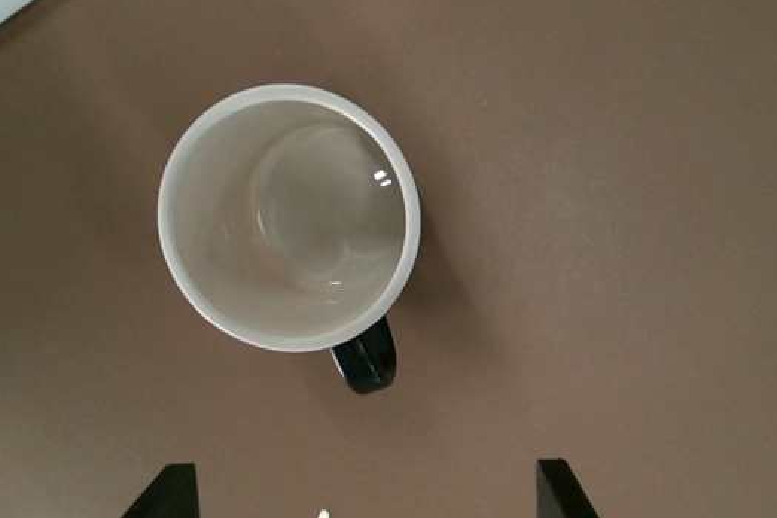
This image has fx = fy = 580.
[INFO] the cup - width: 10.2cm
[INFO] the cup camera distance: 29.2cm
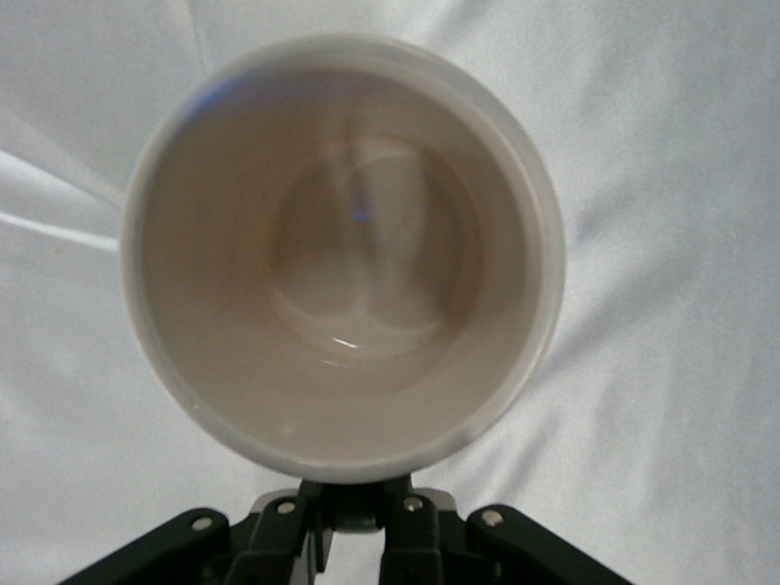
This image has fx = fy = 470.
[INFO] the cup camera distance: 17.6cm
